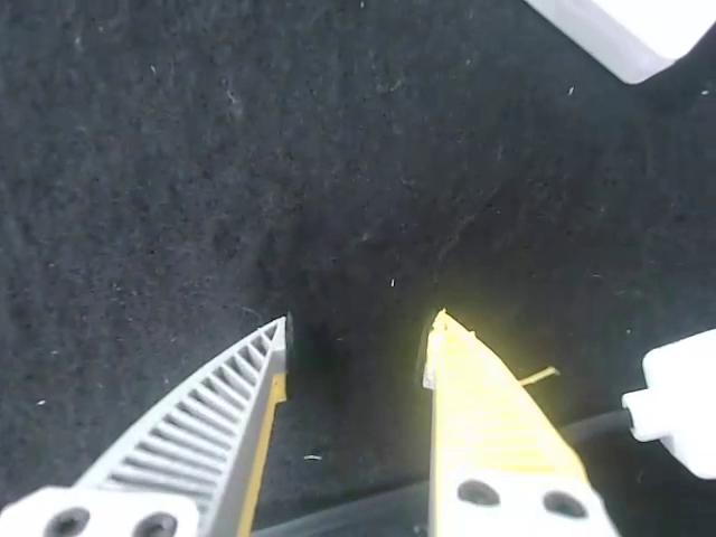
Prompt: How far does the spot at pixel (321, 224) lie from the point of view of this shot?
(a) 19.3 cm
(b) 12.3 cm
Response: (b) 12.3 cm

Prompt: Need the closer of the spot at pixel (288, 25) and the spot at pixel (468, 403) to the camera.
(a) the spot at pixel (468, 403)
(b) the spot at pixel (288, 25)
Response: (a) the spot at pixel (468, 403)

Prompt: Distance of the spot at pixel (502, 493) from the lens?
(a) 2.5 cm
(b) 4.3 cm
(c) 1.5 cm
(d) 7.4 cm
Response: (d) 7.4 cm

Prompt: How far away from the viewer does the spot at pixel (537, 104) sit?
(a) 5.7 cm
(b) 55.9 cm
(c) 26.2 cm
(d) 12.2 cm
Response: (d) 12.2 cm

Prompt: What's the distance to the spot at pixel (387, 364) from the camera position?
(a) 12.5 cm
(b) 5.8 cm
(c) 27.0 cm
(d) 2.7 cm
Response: (a) 12.5 cm

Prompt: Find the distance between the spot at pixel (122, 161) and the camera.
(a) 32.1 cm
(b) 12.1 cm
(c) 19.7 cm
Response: (b) 12.1 cm

